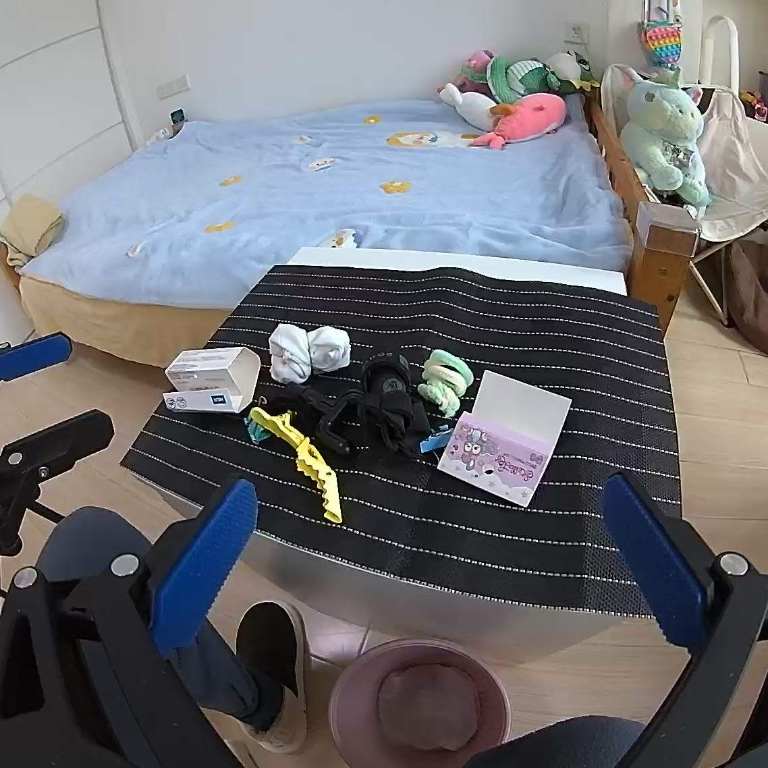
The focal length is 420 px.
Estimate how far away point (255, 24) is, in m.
1.22
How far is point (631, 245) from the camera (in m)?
0.49
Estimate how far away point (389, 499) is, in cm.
25.4
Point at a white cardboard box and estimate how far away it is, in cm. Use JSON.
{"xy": [211, 381], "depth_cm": 29.5}
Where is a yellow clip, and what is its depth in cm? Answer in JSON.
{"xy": [309, 457], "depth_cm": 26.2}
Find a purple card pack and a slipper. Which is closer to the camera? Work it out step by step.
Purple card pack: at (505, 444), depth ~ 25.4 cm
Slipper: at (275, 673), depth ~ 46.7 cm
Depths: 25.4 < 46.7
Answer: purple card pack
